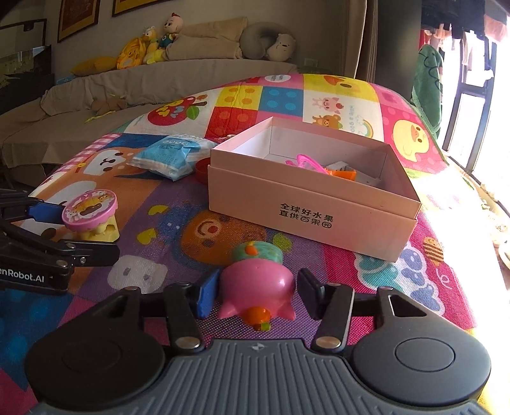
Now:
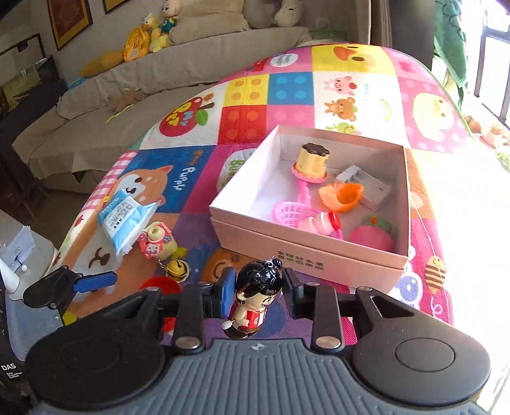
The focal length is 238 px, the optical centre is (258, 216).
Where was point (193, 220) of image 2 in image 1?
[177, 186]
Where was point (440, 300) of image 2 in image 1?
[445, 272]
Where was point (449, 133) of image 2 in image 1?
[425, 157]
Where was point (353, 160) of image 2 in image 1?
[341, 157]
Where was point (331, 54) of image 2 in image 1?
[321, 79]
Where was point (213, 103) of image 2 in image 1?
[205, 102]
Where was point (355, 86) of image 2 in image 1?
[342, 107]
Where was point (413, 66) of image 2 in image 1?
[394, 97]
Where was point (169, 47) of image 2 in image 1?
[163, 62]
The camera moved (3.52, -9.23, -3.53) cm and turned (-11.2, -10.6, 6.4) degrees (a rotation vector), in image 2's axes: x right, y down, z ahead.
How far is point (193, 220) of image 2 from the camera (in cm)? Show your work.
In image 1: (177, 186)
Lens distortion: small
Corrected for the turn = (177, 186) rotated by (11.2, 10.6, -6.4) degrees = (216, 146)
Disparity in y = 146 − 220 = -74 px
Pixels from centre = 146 − 216 = -70 px
Depth = (focal length × move down − pixels from centre × move ahead) / disparity = (238 × (-9.23) − (-70) × (-3.53)) / (-74) = (-2196.74 − 247.1) / (-74) = -2443.84 / (-74) = 33.0 cm
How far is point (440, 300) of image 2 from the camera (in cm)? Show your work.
In image 1: (445, 272)
Lens distortion: too large to triangulate
Estimated depth ≈ 19.2 cm
